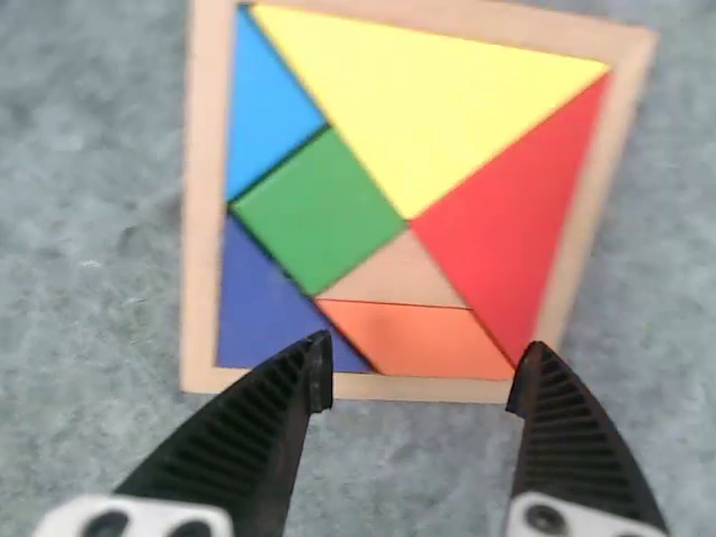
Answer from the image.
**Question:** Please tell me the depth of the yellow triangle at [425, 106] as seen from the camera.
[A] 29.1 centimeters
[B] 15.5 centimeters
[C] 8.3 centimeters
**Answer:** B

**Question:** Is pixel [226, 66] less than 6 centimeters out from the lens?
[A] No
[B] Yes
**Answer:** A

**Question:** Estimate the real-world distance between the small tan triangle at [397, 274] and the light blue triangle at [270, 112].
[A] 4.1 centimeters
[B] 6.7 centimeters
**Answer:** B

**Question:** How far from the camera would you say the dark blue triangle at [260, 314] is?
[A] 10.9 centimeters
[B] 17.1 centimeters
**Answer:** B

**Question:** What's the depth to the red triangle at [520, 235]?
[A] 17.7 centimeters
[B] 72.6 centimeters
[C] 35.9 centimeters
**Answer:** A

